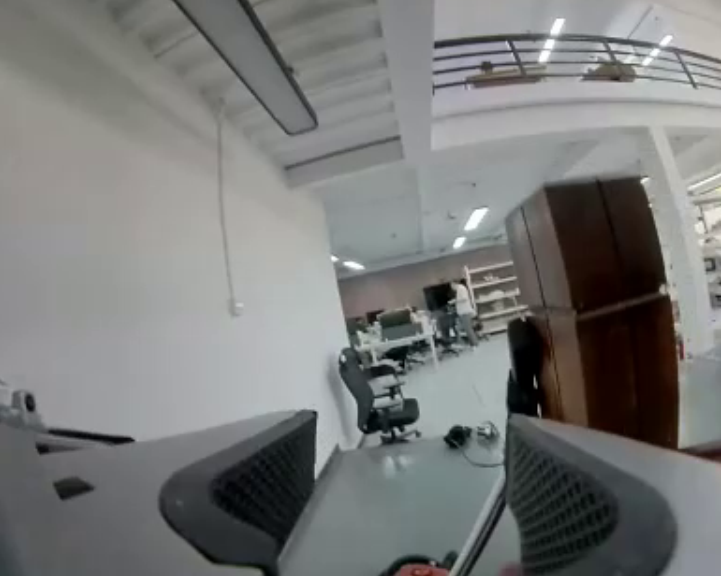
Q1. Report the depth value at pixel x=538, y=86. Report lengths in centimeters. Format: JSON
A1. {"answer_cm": 185.5}

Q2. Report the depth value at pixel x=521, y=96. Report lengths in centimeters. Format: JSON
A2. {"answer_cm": 190.1}

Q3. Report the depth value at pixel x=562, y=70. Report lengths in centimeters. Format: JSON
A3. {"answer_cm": 206.9}

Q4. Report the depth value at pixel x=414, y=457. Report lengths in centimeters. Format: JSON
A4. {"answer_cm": 197.4}

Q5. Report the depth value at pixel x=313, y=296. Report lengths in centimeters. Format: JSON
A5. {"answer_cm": 277.0}

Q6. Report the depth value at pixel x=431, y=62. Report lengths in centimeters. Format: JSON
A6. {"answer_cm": 121.5}

